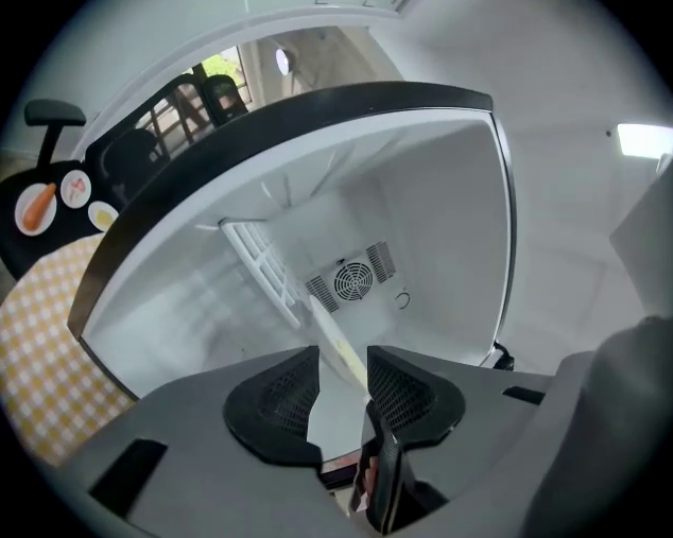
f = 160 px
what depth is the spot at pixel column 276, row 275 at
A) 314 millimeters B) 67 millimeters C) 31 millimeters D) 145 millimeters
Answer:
D) 145 millimeters
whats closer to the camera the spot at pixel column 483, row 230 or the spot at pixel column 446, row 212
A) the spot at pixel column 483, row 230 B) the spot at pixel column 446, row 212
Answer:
A) the spot at pixel column 483, row 230
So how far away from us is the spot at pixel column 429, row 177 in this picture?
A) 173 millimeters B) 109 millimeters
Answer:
A) 173 millimeters
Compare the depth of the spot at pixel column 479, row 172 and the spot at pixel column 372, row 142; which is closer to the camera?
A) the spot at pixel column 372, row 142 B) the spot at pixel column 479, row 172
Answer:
A) the spot at pixel column 372, row 142
